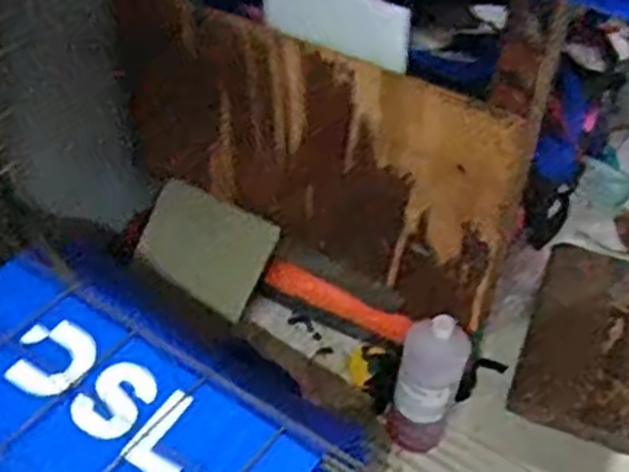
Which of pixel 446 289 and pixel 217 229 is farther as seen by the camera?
pixel 217 229

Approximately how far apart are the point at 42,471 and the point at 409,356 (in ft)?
1.612

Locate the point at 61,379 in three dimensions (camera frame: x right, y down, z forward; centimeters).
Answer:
(-26.6, 15.1, 87.8)

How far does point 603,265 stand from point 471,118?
1.527 ft

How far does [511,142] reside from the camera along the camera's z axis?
0.951 m

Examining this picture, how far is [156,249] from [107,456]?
0.513 metres

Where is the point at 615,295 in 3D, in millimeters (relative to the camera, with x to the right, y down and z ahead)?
(445, 87, 1259)

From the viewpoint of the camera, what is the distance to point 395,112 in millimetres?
1008

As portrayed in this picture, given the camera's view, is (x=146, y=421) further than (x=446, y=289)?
No

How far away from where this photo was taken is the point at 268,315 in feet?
4.339

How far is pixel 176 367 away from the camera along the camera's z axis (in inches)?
35.11

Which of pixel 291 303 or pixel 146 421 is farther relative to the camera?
pixel 291 303

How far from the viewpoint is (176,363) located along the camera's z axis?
0.896 metres

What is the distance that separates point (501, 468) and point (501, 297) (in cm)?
26.6

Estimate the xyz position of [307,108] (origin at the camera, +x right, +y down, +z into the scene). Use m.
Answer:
(-0.009, -0.166, 1.093)

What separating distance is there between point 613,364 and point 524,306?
0.164 metres

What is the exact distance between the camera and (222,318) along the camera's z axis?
4.209 ft

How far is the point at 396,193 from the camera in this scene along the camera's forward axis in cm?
107.6

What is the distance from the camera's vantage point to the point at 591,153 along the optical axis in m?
1.525

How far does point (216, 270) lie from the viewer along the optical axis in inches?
50.30

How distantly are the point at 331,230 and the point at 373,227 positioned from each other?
7.8cm

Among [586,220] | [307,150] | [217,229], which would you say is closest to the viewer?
[307,150]

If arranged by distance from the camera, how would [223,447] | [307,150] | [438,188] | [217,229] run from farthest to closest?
[217,229]
[307,150]
[438,188]
[223,447]
